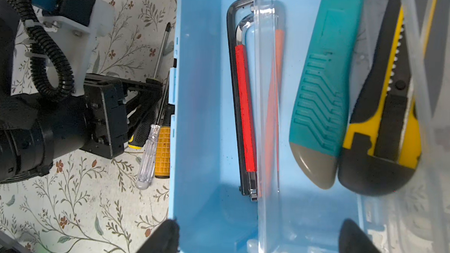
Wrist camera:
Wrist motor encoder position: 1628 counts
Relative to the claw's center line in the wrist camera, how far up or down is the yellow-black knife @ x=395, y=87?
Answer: 25 mm up
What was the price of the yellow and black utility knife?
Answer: The photo cannot show that.
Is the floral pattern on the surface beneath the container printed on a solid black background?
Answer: No, the floral pattern is on a pale, whitish background.
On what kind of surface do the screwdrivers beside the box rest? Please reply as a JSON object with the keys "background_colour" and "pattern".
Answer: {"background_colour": "off-white", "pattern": "floral"}
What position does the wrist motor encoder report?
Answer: 1628 counts.
